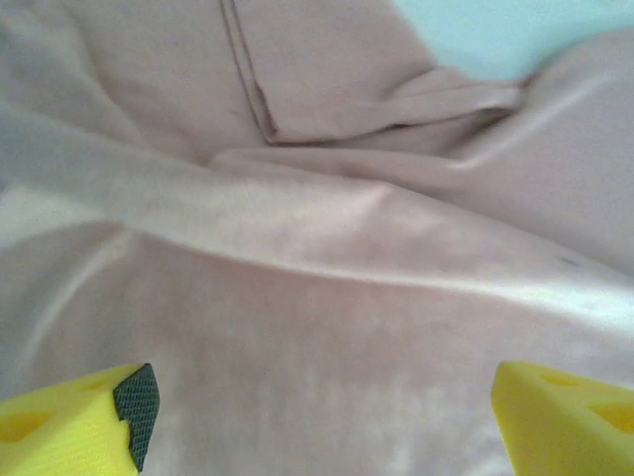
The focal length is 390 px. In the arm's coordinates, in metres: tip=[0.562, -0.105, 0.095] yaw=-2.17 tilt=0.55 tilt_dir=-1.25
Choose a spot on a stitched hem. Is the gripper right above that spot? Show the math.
Stitched hem: pixel (249, 89)
Where the gripper would land: (263, 319)
Gap right in the image: about -0.005 m
Gap up in the image: about 0.092 m
Image right, in the arm's axes = (cos(yaw), sin(yaw)) = (cos(-2.17), sin(-2.17)) = (-0.564, -0.826)
Image up, in the arm's axes = (-sin(yaw), cos(yaw)) = (0.826, -0.564)
Move = gap right * image right + gap up * image up = -0.005 * (-0.564, -0.826) + 0.092 * (0.826, -0.564) = (0.079, -0.048) m
Goal = tip + move = (0.562, -0.105) + (0.079, -0.048) = (0.641, -0.153) m
Length of the move = sqrt(0.079^2 + (-0.048)^2) = 0.092 m
Lined up (within 0.02 m)? 0.092 >= 0.02, so no
